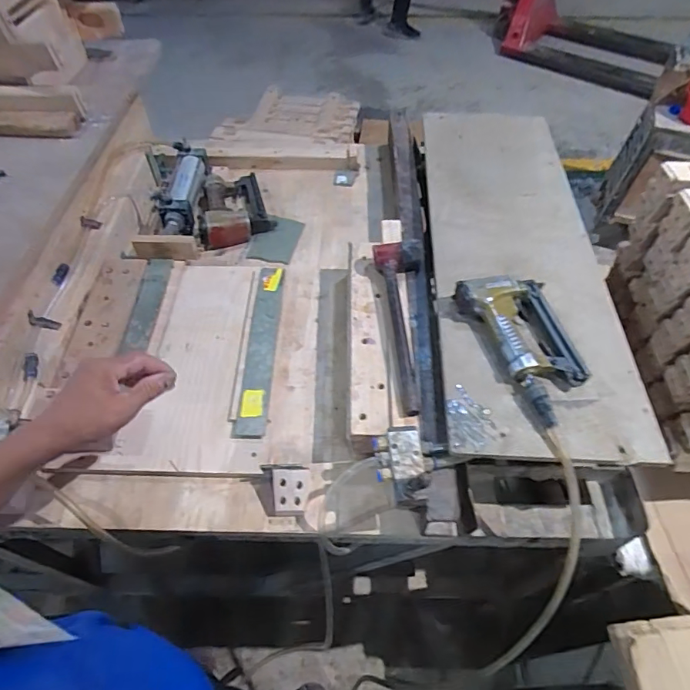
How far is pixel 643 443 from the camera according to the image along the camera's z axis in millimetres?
620

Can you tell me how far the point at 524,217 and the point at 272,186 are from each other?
62.7 cm

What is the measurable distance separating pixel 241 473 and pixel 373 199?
727 millimetres

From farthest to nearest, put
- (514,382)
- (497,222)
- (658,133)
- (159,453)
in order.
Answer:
(658,133)
(497,222)
(159,453)
(514,382)

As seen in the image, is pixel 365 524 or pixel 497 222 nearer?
pixel 365 524

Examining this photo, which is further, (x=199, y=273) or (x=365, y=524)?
(x=199, y=273)

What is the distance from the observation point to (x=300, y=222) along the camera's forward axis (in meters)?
1.10

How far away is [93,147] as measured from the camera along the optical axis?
1145 millimetres

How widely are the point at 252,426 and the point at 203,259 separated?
1.510 feet

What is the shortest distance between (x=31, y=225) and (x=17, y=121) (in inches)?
16.49

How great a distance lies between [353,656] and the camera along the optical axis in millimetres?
1279

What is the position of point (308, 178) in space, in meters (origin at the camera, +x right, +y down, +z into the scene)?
(-0.093, -0.426, 1.218)

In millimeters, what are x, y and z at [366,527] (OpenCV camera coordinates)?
(31, 261, 683)

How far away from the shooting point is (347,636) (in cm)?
130.9

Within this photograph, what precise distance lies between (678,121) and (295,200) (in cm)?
150.2

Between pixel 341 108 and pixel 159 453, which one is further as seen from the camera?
pixel 341 108

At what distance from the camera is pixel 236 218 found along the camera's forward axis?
3.369 ft

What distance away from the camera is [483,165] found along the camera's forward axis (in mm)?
998

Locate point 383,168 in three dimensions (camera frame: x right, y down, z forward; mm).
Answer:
(99, -460, 1241)

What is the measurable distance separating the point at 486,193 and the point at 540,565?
799 mm

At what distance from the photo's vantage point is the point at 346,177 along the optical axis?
118.9 centimetres

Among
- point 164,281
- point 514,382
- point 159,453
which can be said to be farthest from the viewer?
point 164,281

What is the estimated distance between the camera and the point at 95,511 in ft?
2.28
